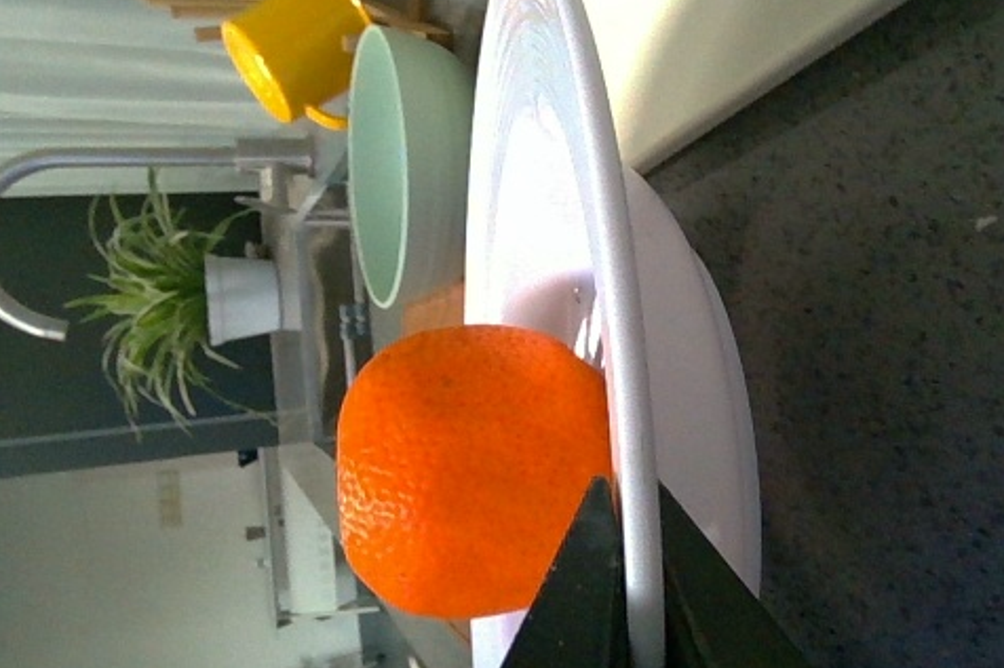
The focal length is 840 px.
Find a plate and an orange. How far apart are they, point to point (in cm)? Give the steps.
Plate: pixel (621, 277), depth ≈ 8.5 cm
Orange: pixel (475, 424), depth ≈ 16.1 cm
Offset in the image plane ≈ 3.2 cm
Depth offset = 16.1 − 8.5 = 7.6 cm
Distance = √(offset in the image plane² + depth offset²) = √(3.2² + 7.6²) = 8.2 cm
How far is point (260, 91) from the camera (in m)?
0.51
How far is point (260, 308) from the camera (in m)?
1.75
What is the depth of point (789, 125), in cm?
20.3
